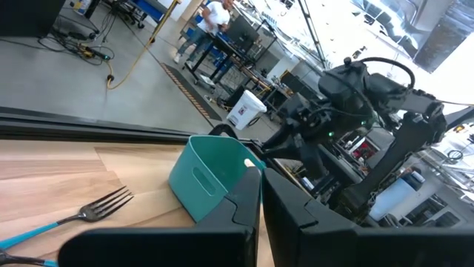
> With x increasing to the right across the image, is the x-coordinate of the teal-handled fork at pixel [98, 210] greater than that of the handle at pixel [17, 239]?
yes
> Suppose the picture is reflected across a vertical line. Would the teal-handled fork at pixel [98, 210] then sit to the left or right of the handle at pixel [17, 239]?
left
